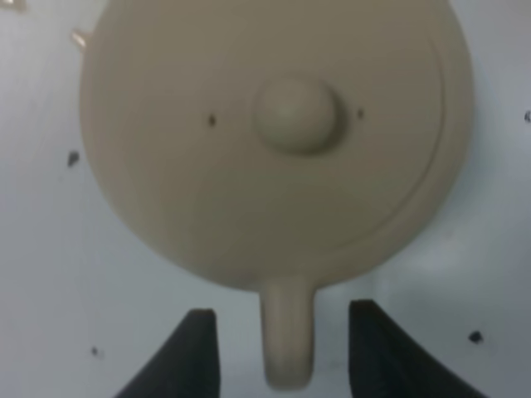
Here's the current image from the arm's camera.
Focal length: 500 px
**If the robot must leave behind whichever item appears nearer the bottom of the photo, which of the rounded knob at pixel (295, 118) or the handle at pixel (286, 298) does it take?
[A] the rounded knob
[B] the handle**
A

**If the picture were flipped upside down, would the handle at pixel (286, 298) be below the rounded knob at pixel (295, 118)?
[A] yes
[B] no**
B

